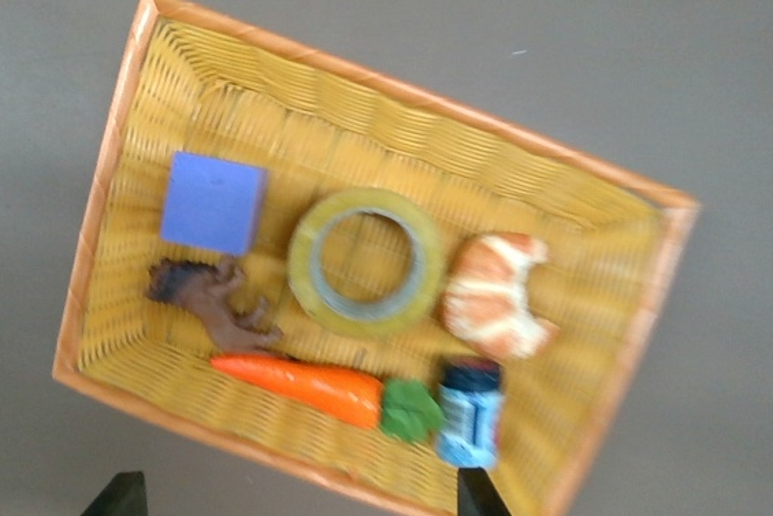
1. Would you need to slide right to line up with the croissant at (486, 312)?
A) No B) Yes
B) Yes
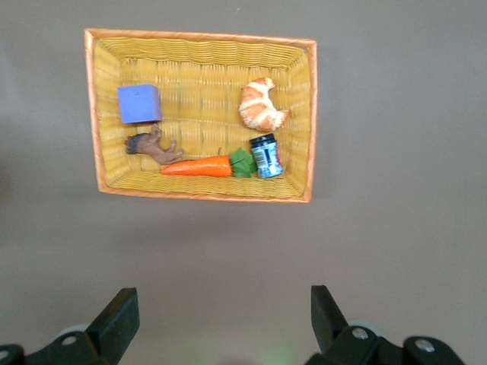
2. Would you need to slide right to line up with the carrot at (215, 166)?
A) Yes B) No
B) No
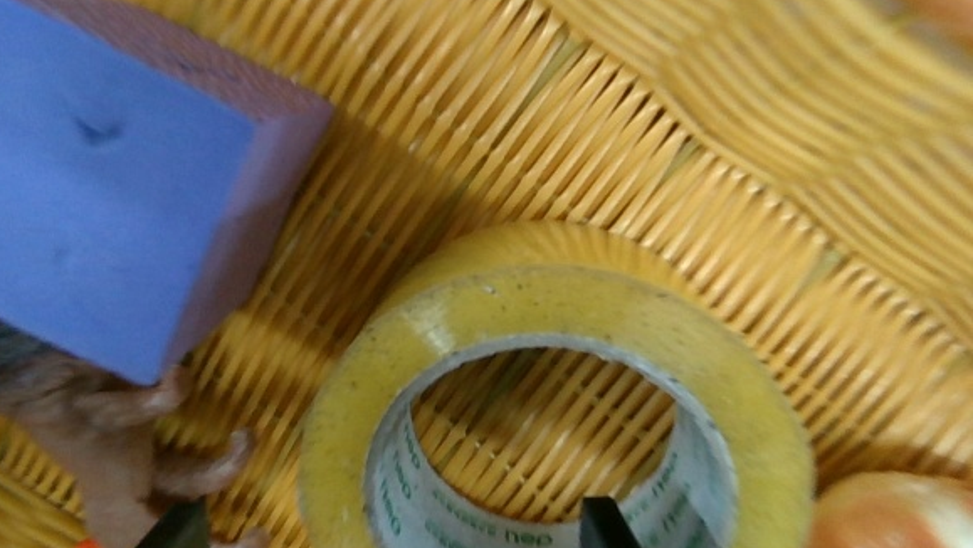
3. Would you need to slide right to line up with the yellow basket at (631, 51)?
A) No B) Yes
B) Yes
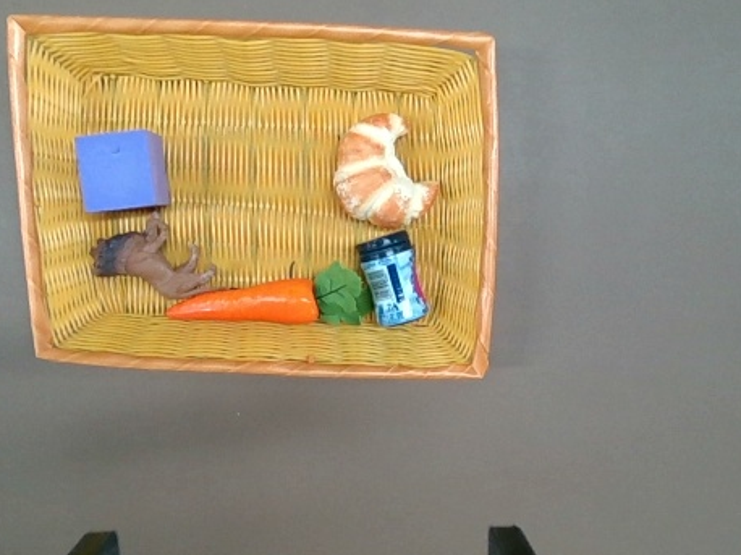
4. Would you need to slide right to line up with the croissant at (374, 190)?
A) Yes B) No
A) Yes
